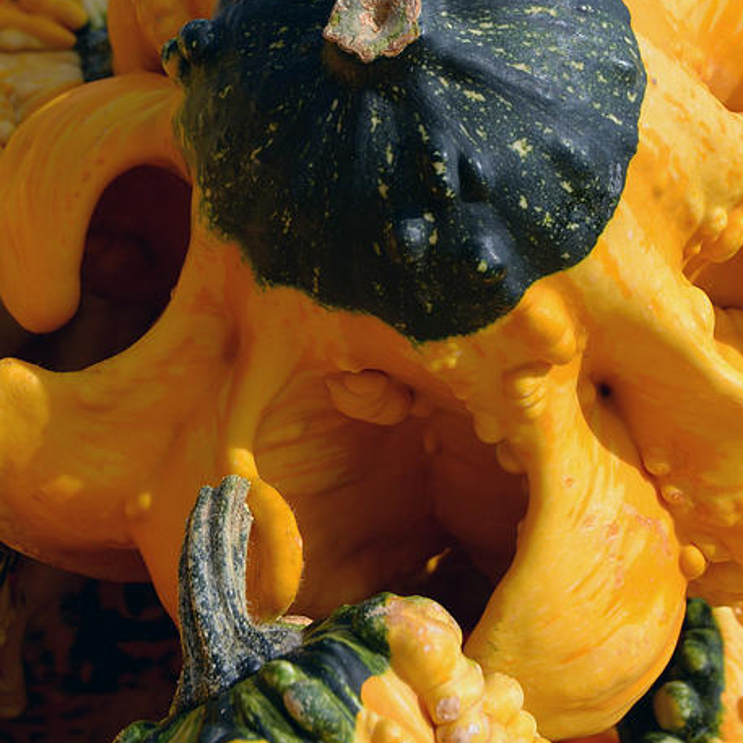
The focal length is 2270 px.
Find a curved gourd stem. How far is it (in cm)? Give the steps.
Position in the image: (220, 600)
Edges: (220, 482), (220, 695)
Apparent size = 695 - 482 = 213 px
Real size ~ 2.8 cm
Distance from the camera = focal length * real size / apparent size = 2270 * 2.8 / 213 = 29.8 cm
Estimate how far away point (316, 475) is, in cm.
32.4
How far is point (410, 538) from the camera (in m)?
0.349
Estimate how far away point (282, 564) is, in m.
0.310
